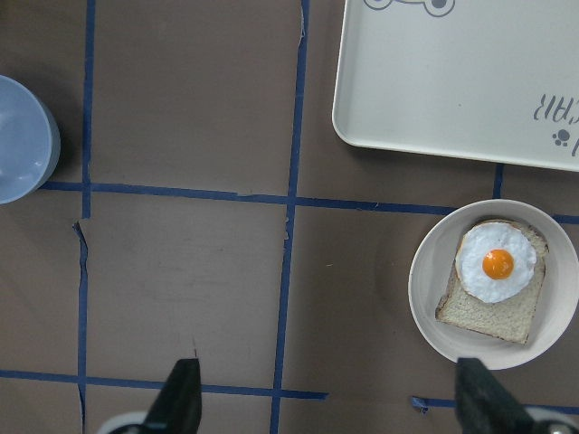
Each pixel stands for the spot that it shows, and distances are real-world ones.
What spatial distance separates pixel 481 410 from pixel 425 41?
1.459 feet

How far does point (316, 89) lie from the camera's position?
48.0 centimetres

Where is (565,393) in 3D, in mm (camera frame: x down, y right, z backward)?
(218, 341, -520)

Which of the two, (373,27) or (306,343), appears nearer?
(373,27)

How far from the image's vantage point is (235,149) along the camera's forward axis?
19.15 inches

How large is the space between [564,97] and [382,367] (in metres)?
0.384

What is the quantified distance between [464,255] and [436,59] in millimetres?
225

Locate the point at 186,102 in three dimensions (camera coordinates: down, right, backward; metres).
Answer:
(-0.133, -0.120, -0.481)

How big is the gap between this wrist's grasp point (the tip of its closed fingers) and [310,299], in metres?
0.347

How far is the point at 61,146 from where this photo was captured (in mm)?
484

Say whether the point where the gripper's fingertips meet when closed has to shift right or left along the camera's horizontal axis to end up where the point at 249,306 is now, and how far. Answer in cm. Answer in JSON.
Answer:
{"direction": "left", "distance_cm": 6.4}

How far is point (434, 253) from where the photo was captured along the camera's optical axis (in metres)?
0.494

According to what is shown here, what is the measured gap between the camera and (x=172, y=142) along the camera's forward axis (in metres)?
0.485

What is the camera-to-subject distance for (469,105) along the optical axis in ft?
1.581

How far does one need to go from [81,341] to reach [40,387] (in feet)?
0.264

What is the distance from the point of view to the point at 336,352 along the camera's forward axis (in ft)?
1.677

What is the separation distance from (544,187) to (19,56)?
0.625 metres

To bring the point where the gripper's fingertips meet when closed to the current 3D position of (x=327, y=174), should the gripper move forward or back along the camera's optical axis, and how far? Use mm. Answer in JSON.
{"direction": "forward", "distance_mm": 330}

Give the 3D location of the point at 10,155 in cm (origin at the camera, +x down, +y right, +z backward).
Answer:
(-7.2, -31.7, -47.2)

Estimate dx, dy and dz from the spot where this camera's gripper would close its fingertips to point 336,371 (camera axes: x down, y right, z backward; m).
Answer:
(0.129, 0.043, -0.353)

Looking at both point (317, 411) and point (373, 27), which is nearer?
point (373, 27)

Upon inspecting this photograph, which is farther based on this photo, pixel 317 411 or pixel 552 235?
pixel 317 411

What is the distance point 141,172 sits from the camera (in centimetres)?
48.8

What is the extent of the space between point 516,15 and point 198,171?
402 mm

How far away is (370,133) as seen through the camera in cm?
48.3
